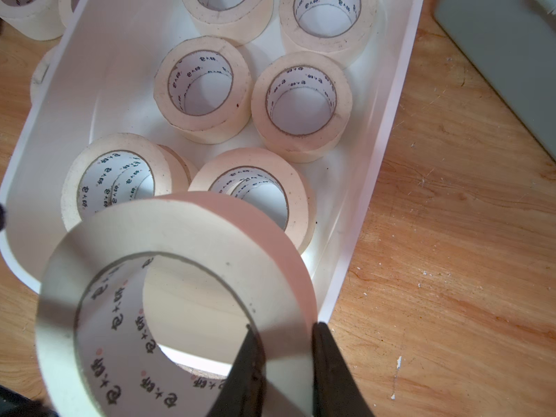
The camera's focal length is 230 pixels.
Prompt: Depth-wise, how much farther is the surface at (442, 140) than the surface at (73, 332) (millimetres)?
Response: Roughly 191 mm farther from the camera.

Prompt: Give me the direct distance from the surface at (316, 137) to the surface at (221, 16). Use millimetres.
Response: It's about 189 mm.

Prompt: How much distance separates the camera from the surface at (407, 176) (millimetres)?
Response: I'd say 279 mm.

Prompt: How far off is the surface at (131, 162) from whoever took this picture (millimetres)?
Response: Maybe 267 mm.

